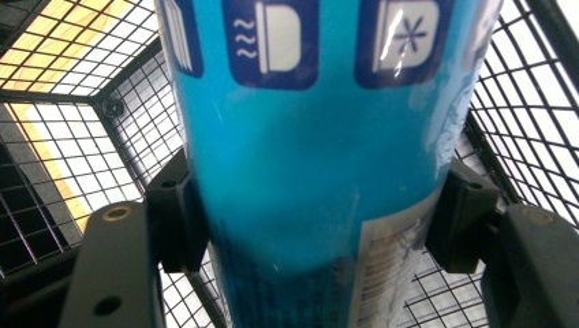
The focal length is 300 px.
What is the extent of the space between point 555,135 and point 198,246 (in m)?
0.172

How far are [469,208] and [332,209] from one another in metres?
0.043

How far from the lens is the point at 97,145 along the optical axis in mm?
211

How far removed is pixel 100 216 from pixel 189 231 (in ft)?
0.069

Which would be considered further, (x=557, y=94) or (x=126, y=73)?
(x=126, y=73)

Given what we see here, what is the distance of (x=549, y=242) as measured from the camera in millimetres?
63

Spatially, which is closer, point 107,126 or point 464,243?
point 464,243

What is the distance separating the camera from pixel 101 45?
0.195m

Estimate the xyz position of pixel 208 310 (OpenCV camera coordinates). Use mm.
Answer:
(-59, 107, 215)

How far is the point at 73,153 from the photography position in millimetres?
220

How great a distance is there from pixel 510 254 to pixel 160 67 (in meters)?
0.208

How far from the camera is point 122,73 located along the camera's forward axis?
207mm

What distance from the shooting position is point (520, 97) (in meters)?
0.139

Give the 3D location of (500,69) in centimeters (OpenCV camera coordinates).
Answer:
(10.5, -4.7, 14.6)

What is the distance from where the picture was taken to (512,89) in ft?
0.481

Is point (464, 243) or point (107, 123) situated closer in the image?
point (464, 243)

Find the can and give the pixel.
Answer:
(307, 170)

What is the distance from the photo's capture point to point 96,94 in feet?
0.706
